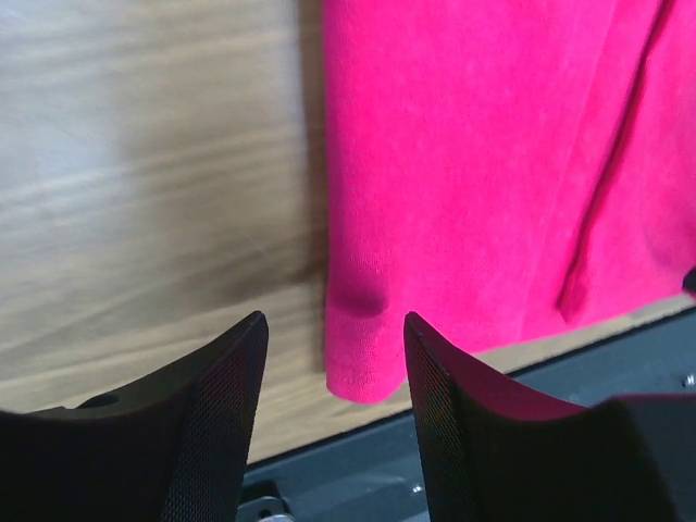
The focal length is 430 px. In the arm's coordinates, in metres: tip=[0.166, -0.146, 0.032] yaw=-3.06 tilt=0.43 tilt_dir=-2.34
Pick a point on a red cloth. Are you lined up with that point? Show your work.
Red cloth: at (511, 146)
Spot straight below the gripper: (315, 284)
Offset right in the image ~ 0.077 m
Offset up in the image ~ 0.047 m
Image right, in the arm's axes = (cos(yaw), sin(yaw)) = (cos(-3.06), sin(-3.06)) = (-0.997, -0.082)
Image up, in the arm's axes = (-sin(yaw), cos(yaw)) = (0.082, -0.997)
Move = offset right * image right + offset up * image up = 0.077 * (-0.997, -0.082) + 0.047 * (0.082, -0.997) = (-0.073, -0.053) m
Target = tip + move = (0.166, -0.146) + (-0.073, -0.053) = (0.093, -0.199) m
Length of the move = sqrt((-0.073)**2 + (-0.053)**2) = 0.090 m
Lined up (within 0.02 m)? 0.090 >= 0.02, so no
